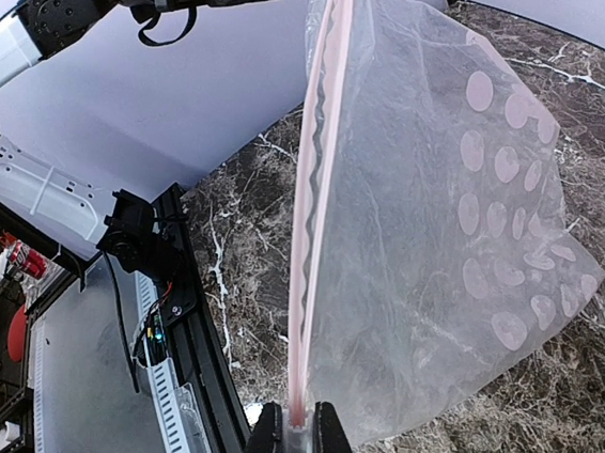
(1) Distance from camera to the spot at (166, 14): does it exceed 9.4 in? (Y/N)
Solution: Y.
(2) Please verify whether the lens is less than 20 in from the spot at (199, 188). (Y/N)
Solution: N.
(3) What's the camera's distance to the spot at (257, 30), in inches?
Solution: 22.6 in.
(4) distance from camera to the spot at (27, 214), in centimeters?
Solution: 59.1 cm.
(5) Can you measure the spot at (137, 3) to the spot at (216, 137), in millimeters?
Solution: 437 mm.
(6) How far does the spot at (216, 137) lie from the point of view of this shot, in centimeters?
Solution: 67.0 cm.
